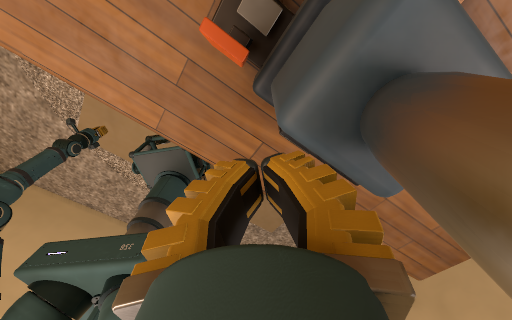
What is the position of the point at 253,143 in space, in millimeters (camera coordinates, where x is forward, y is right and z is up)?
(460, -6, 39)

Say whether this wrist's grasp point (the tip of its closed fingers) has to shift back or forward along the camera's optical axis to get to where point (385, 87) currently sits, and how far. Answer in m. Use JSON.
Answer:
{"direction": "forward", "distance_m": 0.022}

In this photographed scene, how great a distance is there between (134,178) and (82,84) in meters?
1.41

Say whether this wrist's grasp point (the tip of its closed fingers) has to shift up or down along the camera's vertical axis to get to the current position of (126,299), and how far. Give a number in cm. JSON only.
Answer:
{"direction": "down", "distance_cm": 2.3}

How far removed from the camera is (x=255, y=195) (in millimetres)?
115

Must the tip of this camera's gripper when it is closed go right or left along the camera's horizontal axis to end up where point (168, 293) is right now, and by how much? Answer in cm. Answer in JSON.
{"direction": "left", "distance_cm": 2.2}

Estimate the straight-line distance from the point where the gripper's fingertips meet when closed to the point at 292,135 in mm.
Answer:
74

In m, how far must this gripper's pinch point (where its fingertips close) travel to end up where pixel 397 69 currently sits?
0.13

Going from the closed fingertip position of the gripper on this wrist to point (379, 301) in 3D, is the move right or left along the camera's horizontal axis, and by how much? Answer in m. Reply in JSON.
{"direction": "right", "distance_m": 0.026}

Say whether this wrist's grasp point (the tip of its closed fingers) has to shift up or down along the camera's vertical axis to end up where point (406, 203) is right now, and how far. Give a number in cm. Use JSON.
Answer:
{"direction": "down", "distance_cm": 10.7}

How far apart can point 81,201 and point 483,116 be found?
2.42 meters

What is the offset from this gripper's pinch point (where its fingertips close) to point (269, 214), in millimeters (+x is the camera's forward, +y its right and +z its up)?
(1666, 121, -487)

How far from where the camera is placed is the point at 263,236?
6.406 feet

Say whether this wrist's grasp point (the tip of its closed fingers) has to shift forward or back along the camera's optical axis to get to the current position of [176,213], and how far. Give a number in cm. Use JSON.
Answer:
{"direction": "back", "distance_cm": 3.3}

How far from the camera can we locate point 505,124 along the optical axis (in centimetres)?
6.9

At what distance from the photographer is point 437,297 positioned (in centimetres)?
148.3

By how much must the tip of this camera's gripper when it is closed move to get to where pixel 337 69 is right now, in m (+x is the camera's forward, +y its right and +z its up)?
(0.023, 0.055, 0.081)

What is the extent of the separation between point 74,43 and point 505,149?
56.1cm

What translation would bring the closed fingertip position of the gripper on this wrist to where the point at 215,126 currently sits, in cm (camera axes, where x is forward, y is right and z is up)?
(32.3, -9.6, 9.2)

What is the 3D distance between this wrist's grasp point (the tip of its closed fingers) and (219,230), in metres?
0.04
